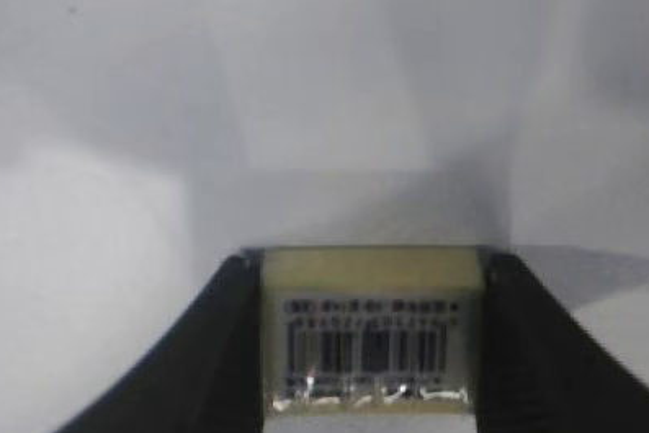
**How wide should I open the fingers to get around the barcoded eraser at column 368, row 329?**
3.0 centimeters

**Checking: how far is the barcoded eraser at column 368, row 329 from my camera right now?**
The barcoded eraser at column 368, row 329 sits about 11.0 centimeters away.

